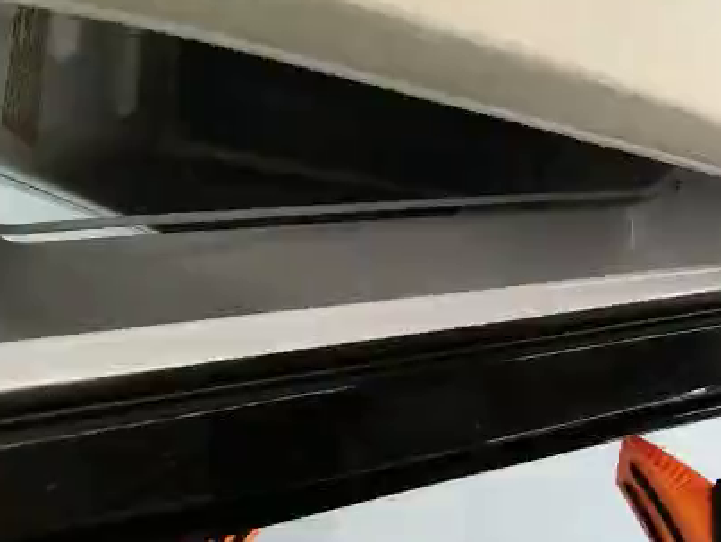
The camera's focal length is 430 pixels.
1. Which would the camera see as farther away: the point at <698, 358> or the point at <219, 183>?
the point at <219, 183>
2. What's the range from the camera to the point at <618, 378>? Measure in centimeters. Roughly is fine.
~9 centimeters
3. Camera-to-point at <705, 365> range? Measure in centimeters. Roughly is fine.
~9 centimeters
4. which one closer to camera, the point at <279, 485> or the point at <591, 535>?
the point at <279, 485>
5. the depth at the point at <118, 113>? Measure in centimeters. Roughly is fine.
~38 centimeters
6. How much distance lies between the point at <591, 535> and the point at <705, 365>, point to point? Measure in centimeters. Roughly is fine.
~111 centimeters
